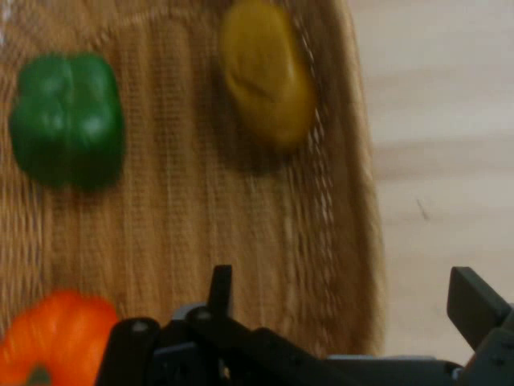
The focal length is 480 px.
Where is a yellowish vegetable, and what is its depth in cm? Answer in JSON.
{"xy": [265, 72], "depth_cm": 27.8}
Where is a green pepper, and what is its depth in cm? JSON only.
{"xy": [68, 121], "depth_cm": 26.5}
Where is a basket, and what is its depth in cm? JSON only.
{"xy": [201, 226], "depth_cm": 33.0}
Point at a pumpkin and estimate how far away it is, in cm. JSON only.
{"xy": [52, 338], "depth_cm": 28.1}
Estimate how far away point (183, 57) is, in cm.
34.7
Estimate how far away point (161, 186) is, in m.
0.337
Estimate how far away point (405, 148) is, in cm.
33.1
